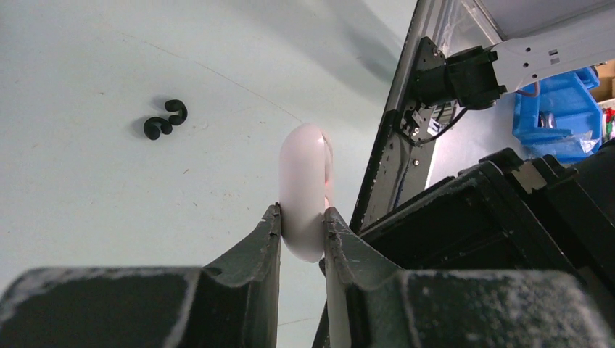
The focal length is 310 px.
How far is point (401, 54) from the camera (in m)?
0.55
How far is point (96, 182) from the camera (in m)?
0.29
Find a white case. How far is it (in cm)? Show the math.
Position in the image: (304, 174)
Opposite edges: (305, 124), (305, 261)
Apparent span = 261 - 124 = 137 px
True span ≈ 6.3 cm
Depth = focal length × true span / apparent span = 310 × 6.3 / 137 = 14.3 cm
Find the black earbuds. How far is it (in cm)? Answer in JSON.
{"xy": [163, 123], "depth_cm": 32.2}
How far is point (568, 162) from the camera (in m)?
0.79
